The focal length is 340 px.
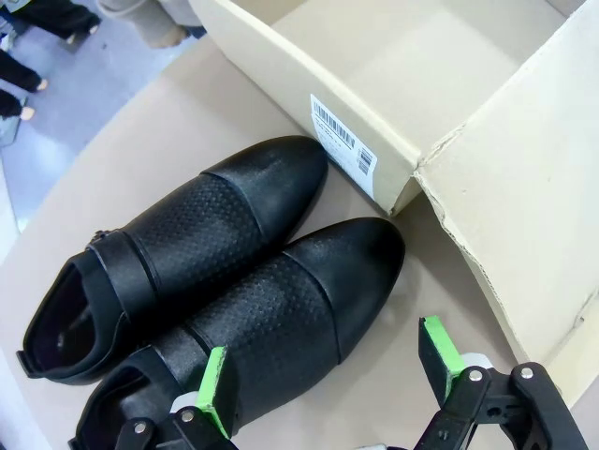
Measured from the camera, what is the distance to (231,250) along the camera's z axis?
21.1 centimetres

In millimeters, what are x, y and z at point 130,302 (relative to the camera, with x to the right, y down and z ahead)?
(-99, 41, 177)

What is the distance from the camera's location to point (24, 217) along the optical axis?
147.7cm

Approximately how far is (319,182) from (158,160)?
0.154m

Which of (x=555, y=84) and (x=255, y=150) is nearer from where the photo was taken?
(x=555, y=84)

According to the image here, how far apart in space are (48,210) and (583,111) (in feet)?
1.593

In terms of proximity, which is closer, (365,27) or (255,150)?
(255,150)

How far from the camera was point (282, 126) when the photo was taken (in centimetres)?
27.1

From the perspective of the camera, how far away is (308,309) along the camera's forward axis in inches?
8.02

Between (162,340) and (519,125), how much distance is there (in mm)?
219

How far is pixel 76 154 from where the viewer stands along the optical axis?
1445 mm

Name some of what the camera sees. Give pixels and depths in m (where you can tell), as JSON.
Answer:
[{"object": "shoes", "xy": [215, 271], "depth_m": 0.206}, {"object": "box", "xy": [280, 66]}, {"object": "barcode label", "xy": [341, 145]}]

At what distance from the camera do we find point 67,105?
4.996ft

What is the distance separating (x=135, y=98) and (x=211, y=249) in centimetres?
21.4

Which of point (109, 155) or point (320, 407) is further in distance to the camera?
point (109, 155)

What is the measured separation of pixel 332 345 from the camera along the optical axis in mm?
208

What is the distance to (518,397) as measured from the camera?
0.077 metres

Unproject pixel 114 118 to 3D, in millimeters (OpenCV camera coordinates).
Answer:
(-196, -118, 307)
